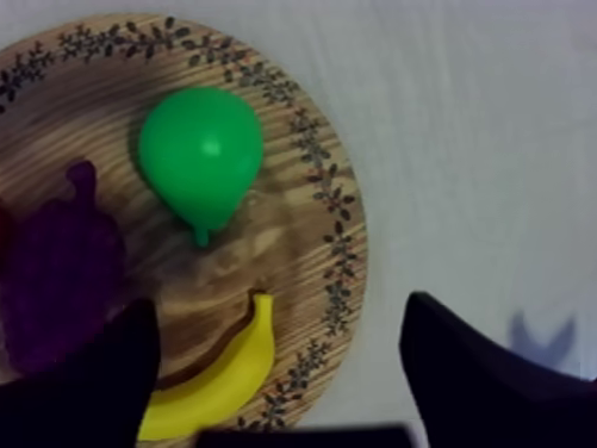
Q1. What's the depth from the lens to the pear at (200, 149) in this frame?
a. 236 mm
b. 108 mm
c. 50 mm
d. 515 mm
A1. a

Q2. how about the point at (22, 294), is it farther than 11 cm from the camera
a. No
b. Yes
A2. b

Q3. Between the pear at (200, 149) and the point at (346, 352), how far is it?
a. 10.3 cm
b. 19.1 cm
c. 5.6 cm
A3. b

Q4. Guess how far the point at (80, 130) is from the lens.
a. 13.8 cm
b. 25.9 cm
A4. b

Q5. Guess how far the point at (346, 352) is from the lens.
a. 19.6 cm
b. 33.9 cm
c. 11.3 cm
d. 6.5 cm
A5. b

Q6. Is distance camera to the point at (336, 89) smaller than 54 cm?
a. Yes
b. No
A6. a

